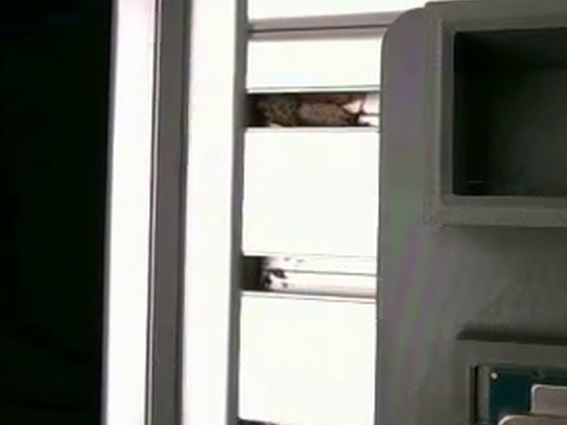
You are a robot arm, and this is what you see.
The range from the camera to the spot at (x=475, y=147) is 15.1cm.
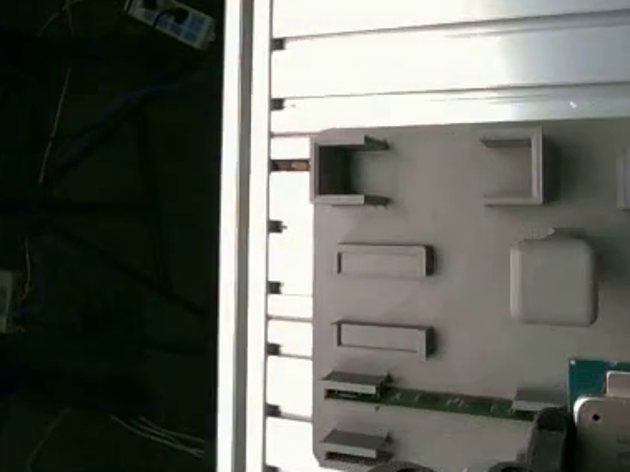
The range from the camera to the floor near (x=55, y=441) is 148.0cm.
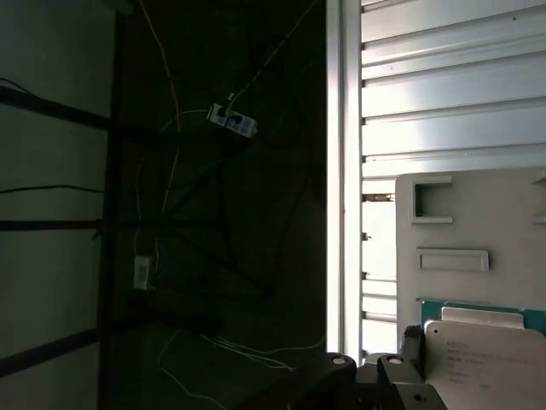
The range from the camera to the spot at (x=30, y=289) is 123.6cm.
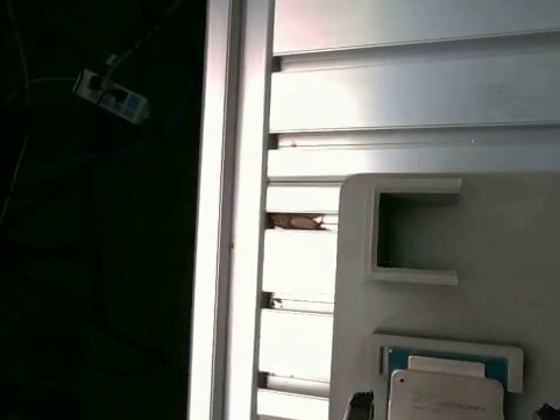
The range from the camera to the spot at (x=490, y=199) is 18.2cm.
